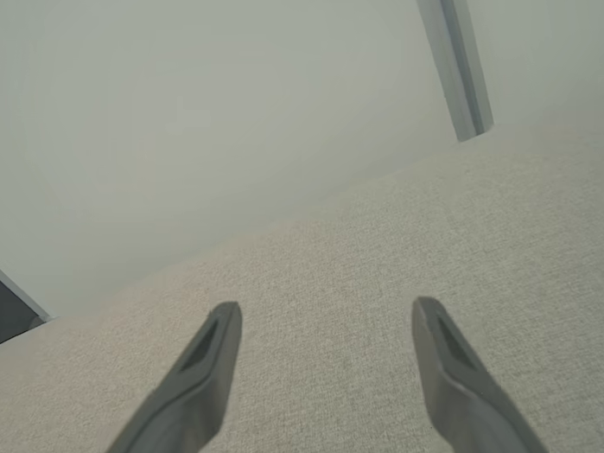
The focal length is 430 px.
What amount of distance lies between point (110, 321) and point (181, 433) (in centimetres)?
44.7

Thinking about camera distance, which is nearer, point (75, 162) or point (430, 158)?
point (430, 158)

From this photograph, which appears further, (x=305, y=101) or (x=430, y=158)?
(x=305, y=101)

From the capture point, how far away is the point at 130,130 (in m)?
0.777

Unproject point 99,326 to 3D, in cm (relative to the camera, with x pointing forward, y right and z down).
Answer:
(46.7, -22.2, 11.0)

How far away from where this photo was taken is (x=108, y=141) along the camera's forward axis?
78.9 centimetres

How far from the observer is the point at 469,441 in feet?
0.227

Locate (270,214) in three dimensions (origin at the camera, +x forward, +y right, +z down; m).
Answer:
(0.839, -0.061, -0.021)

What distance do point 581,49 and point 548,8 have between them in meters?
0.089

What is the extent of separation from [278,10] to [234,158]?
0.247 m

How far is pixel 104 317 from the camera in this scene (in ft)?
1.602

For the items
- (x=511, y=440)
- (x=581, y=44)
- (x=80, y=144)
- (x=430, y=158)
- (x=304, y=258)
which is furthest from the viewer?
(x=80, y=144)

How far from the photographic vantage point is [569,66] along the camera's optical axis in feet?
2.277

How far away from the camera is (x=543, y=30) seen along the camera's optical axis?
672mm

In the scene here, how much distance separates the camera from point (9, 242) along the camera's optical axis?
0.907m

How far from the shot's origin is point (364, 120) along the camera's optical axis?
0.750 meters

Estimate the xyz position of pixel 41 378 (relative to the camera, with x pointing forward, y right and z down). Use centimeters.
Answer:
(42.4, -26.4, 15.3)

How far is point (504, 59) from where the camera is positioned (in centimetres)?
69.5

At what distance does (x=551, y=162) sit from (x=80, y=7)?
0.693 meters

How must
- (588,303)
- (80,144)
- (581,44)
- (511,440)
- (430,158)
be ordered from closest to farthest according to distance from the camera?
(511,440), (588,303), (430,158), (581,44), (80,144)

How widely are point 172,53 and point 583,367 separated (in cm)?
71.0

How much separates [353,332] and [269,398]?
2.65 inches

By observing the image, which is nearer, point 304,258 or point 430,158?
point 304,258
